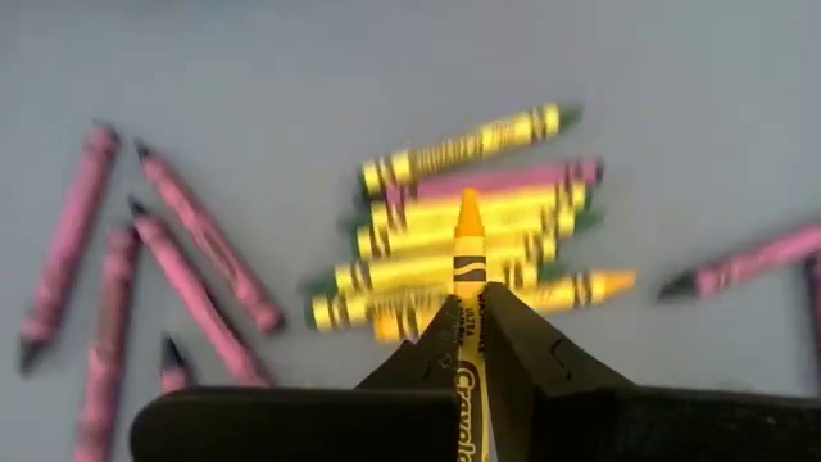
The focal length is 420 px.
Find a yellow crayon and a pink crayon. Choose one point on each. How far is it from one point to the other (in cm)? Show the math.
Yellow crayon: pixel (536, 123), depth ≈ 15.7 cm
Pink crayon: pixel (41, 322), depth ≈ 13.9 cm
Gap across the image ≈ 18.7 cm
Depth gap = 15.7 - 13.9 = 1.8 cm
Straight-line distance = √(gap across the image² + depth gap²) = √(18.7² + 1.8²) = 18.8 cm
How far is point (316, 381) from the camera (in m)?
0.140
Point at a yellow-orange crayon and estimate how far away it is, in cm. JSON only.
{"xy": [338, 312], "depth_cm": 13.9}
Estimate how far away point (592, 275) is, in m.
0.142
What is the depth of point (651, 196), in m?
0.155
